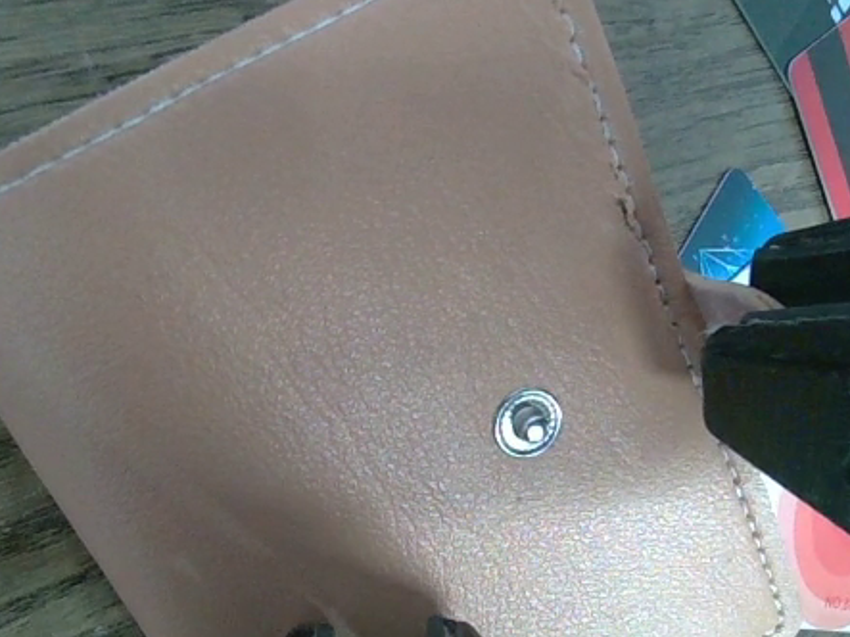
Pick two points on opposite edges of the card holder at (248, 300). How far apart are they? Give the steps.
Physical span ≈ 7.6 cm
Edge pixels: (96, 559), (678, 264)
Span in the image = √((678 - 96)² + (559 - 264)²) = 652 px
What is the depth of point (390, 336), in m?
0.083
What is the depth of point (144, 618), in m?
0.088
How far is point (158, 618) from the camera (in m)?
0.088
